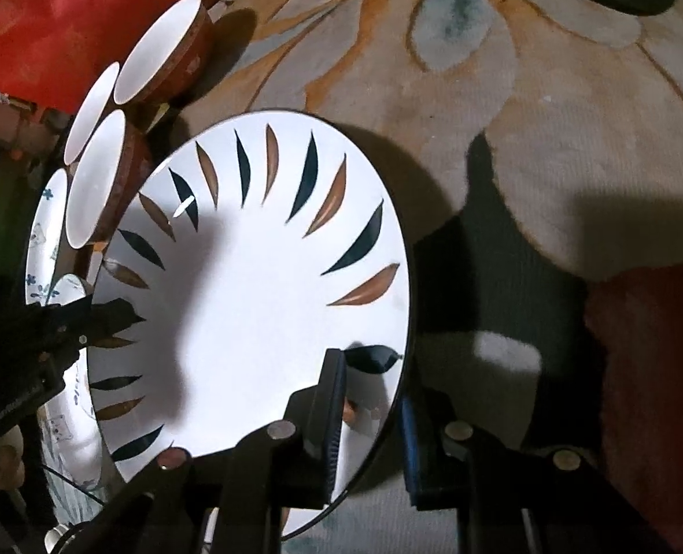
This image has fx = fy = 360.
Operator: Is the floral cloth near [572, 152] nearer the camera than point [74, 329], or is it the reverse? Answer in JSON.
Robot: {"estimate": "floral cloth near [572, 152]"}
Operator: Is point [628, 208] nearer the camera than point [76, 156], or is it the reverse? Answer in JSON.
Robot: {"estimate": "point [628, 208]"}
Operator: Is point [310, 313] nearer the camera than point [523, 342], or is it the reverse? Answer in JSON.
Robot: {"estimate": "point [523, 342]"}
Operator: Is point [301, 426] nearer the camera than point [314, 546], or is it the reverse? Answer in JSON.
Robot: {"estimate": "point [301, 426]"}
Operator: How much distance lies between the floral cloth near [572, 152] and point [314, 546], point to point? Report lengths in mm. No need to be exact. Answer in JSON.
Robot: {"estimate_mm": 217}
Operator: Give me the direct distance from point [628, 208] to point [76, 156]. Report lengths in mm. No need to be exact. Answer in JSON.
Robot: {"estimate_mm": 400}
